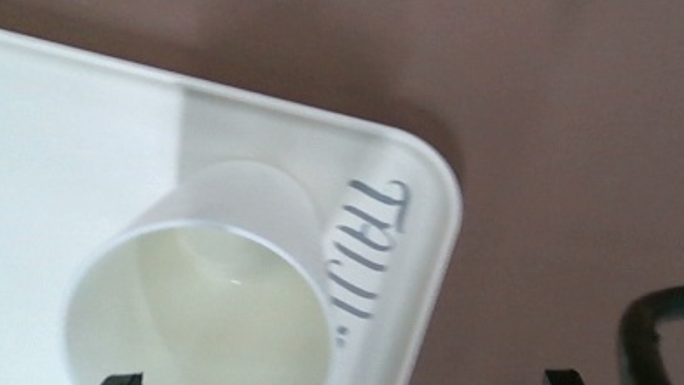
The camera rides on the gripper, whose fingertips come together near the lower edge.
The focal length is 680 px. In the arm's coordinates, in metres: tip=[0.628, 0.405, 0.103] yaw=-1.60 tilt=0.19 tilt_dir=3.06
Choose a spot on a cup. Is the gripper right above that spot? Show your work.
Cup: pixel (203, 300)
Going straight down, the gripper lands at: (359, 207)
Error right in the picture ≈ -0.061 m
Error up in the picture ≈ -0.033 m
Picture right, in the arm's axes = (cos(yaw), sin(yaw)) = (cos(-1.60), sin(-1.60)) = (-0.029, -1.000)
Picture up, in the arm's axes = (-sin(yaw), cos(yaw)) = (1.000, -0.029)
Move = error right × picture right + error up × picture up = -0.061 × (-0.029, -1.000) + (-0.033) × (1.000, -0.029) = (-0.031, 0.062) m
New position = tip + move = (0.628, 0.405) + (-0.031, 0.062) = (0.597, 0.467) m
Length of the move = √((-0.031)² + 0.062²) = 0.069 m
Lined up (within 0.02 m)? 0.069 ≥ 0.02, so no
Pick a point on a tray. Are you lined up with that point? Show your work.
Tray: pixel (6, 150)
Going straight down, the gripper lands at: (359, 207)
Error right in the picture ≈ -0.132 m
Error up in the picture ≈ 0.027 m
Picture right, in the arm's axes = (cos(yaw), sin(yaw)) = (cos(-1.60), sin(-1.60)) = (-0.029, -1.000)
Picture up, in the arm's axes = (-sin(yaw), cos(yaw)) = (1.000, -0.029)
Move = error right × picture right + error up × picture up = -0.132 × (-0.029, -1.000) + 0.027 × (1.000, -0.029) = (0.031, 0.131) m
New position = tip + move = (0.628, 0.405) + (0.031, 0.131) = (0.659, 0.536) m
Length of the move = √(0.031² + 0.131²) = 0.135 m
Lined up (within 0.02 m)? 0.135 ≥ 0.02, so no
